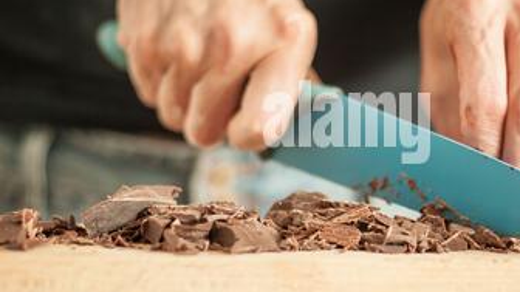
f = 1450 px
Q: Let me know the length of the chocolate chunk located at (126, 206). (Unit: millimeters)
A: About 45 millimeters
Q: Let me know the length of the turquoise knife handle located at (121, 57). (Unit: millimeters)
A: About 133 millimeters
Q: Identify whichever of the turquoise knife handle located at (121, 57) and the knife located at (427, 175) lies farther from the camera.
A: The turquoise knife handle
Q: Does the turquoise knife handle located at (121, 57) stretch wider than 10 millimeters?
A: Yes
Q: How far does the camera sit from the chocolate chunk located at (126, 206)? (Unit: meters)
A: About 0.646 meters
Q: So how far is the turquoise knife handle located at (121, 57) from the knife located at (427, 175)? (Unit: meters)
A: About 0.196 meters
